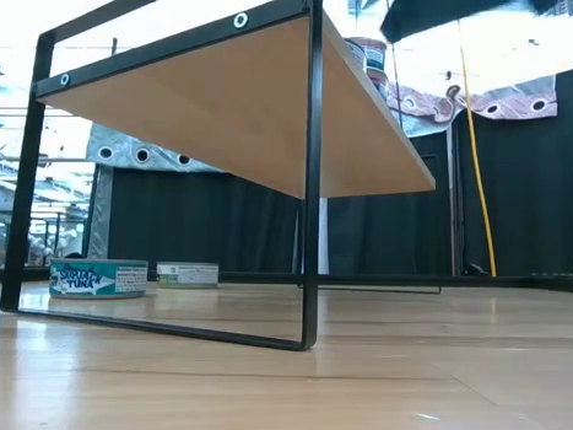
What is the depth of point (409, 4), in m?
0.251
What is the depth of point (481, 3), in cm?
24.3
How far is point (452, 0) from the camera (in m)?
0.231
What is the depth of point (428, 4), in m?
0.241
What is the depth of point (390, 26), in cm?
26.5
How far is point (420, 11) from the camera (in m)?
0.246
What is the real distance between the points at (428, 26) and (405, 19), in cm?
1.8
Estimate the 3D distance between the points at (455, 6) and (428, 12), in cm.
2.1
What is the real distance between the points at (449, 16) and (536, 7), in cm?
7.2
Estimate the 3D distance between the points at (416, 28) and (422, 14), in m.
0.017
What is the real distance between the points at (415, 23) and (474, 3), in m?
0.035
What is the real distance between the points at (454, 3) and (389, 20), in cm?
4.3
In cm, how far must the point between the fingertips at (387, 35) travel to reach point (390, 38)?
0.8
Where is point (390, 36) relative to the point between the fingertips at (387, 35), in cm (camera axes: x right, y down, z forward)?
0.1, 0.4, -0.7
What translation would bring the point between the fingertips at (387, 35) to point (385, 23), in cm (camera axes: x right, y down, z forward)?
-0.3, -0.4, -0.7
